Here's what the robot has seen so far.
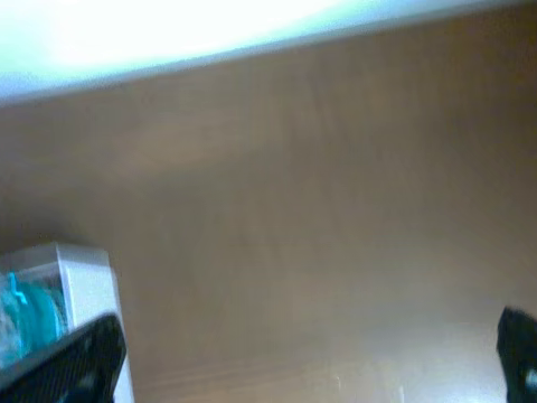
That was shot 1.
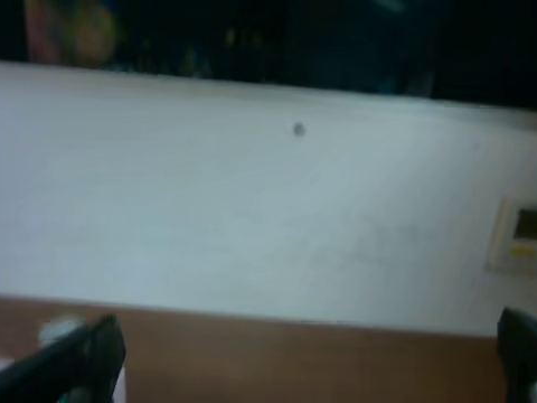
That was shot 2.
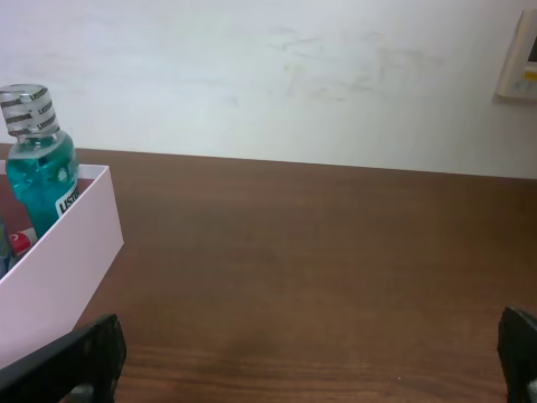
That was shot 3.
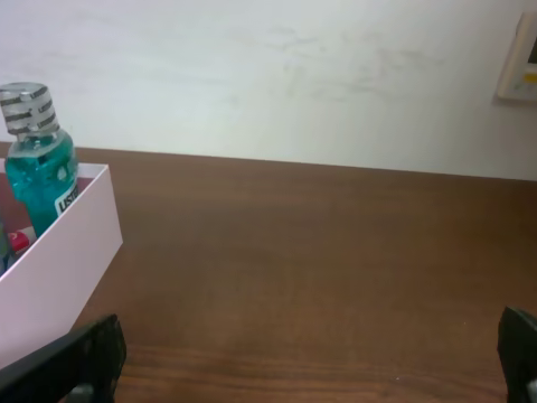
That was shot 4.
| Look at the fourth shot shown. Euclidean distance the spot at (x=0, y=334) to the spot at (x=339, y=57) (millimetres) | 507 |
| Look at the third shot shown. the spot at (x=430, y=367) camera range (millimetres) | 281 |
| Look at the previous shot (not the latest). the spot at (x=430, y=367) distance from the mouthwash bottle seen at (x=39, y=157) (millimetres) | 341 |
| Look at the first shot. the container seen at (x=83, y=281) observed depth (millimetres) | 372 |
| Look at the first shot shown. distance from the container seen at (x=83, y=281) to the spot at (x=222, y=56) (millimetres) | 326 |
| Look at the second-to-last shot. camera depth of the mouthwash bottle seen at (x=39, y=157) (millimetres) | 280 |
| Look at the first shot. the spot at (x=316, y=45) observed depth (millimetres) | 492 |
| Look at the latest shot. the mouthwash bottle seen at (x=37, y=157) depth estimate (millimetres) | 279 |
